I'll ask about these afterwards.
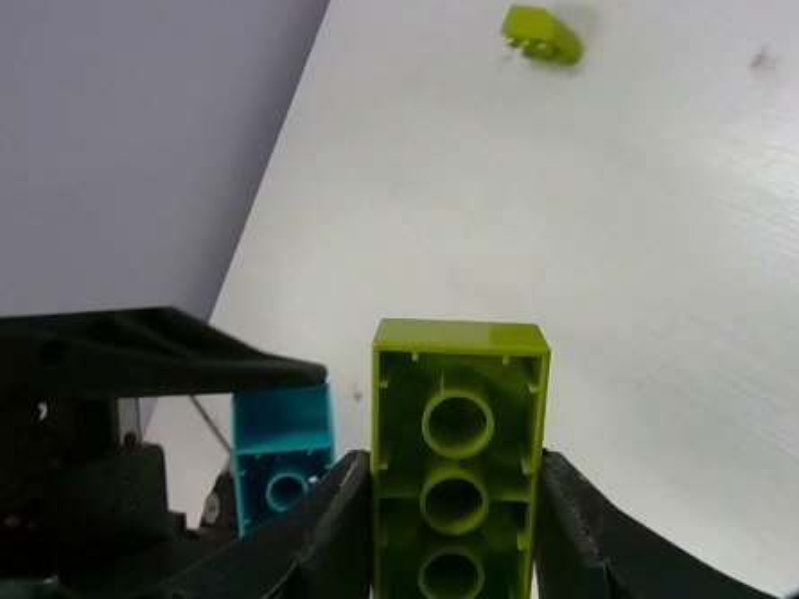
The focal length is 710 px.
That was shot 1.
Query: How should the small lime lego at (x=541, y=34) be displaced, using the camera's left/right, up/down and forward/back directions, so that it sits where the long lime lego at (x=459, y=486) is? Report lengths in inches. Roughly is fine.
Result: Left by 2 inches, down by 9 inches, back by 12 inches
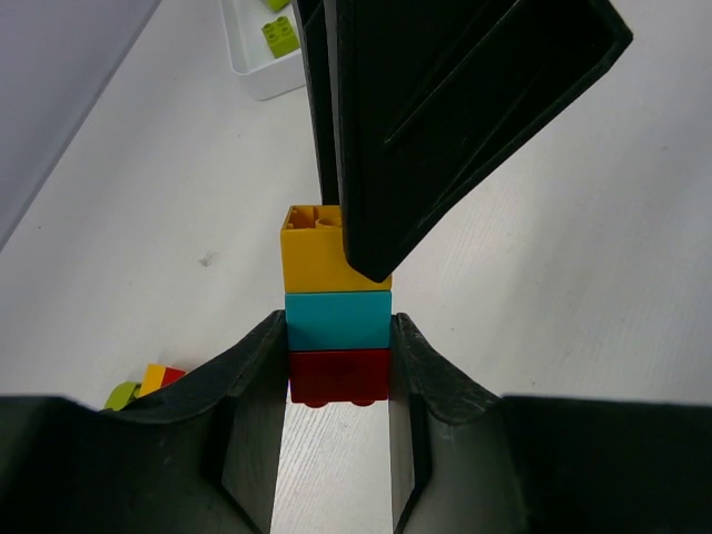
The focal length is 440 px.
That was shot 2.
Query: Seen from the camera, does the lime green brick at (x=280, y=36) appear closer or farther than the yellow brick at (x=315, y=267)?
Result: Farther
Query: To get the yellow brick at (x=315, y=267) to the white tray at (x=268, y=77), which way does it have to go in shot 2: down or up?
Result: Up
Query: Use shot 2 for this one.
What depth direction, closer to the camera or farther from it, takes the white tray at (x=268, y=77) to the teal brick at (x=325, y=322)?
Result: Closer
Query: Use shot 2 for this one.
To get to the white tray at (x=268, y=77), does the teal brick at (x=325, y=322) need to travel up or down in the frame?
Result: Up
